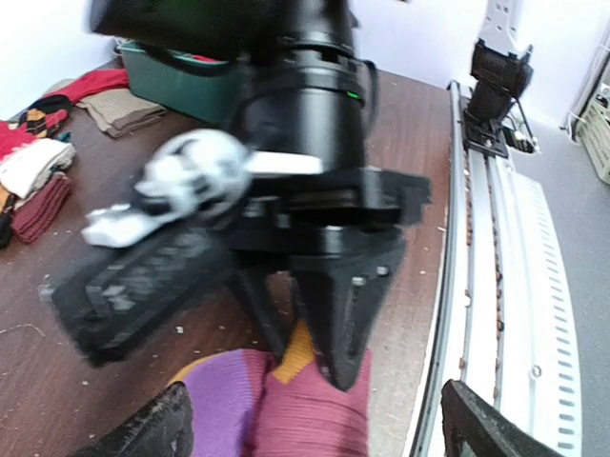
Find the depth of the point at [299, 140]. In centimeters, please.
11.9 cm.
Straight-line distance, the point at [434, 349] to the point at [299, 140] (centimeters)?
My estimate is 16.1 cm.
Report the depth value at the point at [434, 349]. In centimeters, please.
19.5 cm from the camera.
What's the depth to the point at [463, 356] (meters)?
0.191 m or so.
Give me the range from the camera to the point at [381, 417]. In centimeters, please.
Close to 16.3 cm.
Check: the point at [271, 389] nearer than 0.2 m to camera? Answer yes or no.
yes
